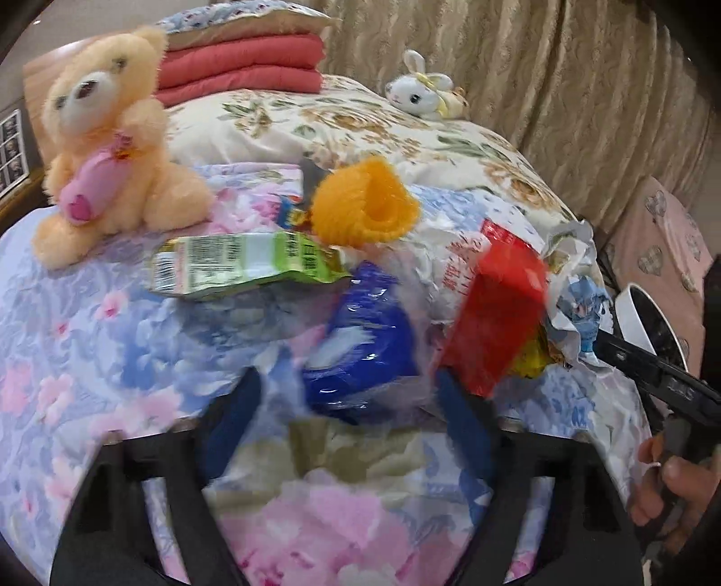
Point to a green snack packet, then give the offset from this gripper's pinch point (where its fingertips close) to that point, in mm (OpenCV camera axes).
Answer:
[244,266], offset (-57, -51, 15)

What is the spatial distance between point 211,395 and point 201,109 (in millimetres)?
595

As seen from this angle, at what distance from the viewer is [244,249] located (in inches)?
5.97

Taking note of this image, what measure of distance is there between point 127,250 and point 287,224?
149 mm

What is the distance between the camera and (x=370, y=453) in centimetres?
11.9

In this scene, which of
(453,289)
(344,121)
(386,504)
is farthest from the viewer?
(344,121)

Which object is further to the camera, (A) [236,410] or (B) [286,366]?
(B) [286,366]

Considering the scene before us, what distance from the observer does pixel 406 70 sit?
1.009 metres

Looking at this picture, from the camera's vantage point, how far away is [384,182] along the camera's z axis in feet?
0.484

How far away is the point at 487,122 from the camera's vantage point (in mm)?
1090

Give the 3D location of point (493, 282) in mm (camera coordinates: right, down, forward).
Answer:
(53, -5, 91)

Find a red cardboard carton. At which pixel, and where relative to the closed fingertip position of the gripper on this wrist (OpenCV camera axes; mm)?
[496, 311], offset (57, -29, -35)

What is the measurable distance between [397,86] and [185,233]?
2.244ft

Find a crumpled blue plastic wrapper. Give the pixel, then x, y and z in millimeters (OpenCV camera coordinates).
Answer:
(361, 343), at (5, 18, 108)

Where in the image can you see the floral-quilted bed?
[90, 343]

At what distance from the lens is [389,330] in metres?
0.112

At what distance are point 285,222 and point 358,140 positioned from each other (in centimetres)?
27.9

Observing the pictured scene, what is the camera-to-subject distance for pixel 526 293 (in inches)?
3.41

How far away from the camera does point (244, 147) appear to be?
400mm

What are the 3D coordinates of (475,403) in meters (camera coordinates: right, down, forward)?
(0.042, 0.035, 0.079)

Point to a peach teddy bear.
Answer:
(108, 149)

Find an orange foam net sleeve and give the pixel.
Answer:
(365, 208)

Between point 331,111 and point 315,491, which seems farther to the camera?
point 331,111
